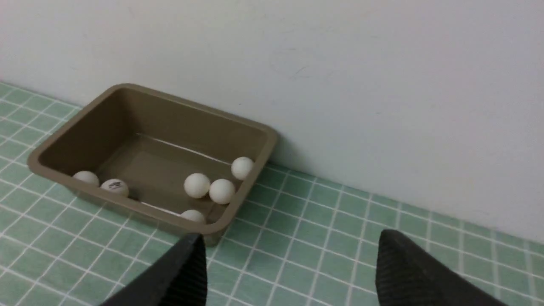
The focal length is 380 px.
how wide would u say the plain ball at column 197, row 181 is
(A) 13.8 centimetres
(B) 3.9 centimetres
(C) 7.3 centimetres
(B)

